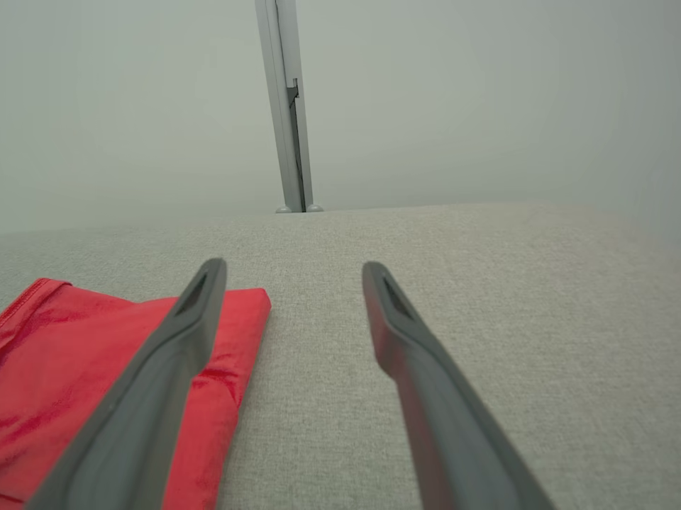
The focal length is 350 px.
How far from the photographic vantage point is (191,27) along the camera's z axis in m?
0.579

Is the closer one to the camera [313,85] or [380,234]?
[380,234]

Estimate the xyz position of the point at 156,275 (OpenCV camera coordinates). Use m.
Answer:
(-0.191, 0.021, 0.338)

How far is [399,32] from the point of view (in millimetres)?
586

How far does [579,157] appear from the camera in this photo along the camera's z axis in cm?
69.0

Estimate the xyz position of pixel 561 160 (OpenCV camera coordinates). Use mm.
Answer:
(415, -180, 696)

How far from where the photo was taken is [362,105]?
2.130ft

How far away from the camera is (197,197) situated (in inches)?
29.87

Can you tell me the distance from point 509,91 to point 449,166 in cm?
15.8

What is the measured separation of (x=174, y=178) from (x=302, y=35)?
0.399 m

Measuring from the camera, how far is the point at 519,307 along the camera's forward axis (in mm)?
288

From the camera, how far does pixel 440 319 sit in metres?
0.275

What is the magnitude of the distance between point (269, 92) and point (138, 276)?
456mm

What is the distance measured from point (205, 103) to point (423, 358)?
28.13 inches

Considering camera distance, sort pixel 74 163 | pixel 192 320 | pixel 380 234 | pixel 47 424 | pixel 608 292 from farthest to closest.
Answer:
pixel 74 163 → pixel 380 234 → pixel 608 292 → pixel 47 424 → pixel 192 320

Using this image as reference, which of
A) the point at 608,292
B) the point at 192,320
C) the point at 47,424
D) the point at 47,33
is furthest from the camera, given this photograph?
the point at 47,33

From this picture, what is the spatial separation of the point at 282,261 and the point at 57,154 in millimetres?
726

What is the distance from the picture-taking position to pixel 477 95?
0.638m

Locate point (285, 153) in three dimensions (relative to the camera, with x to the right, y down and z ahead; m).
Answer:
(-0.115, -0.211, 0.704)

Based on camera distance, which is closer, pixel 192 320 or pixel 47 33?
pixel 192 320

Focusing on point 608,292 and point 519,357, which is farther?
point 608,292

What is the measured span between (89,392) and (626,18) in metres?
0.840

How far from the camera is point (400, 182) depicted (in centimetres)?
73.0
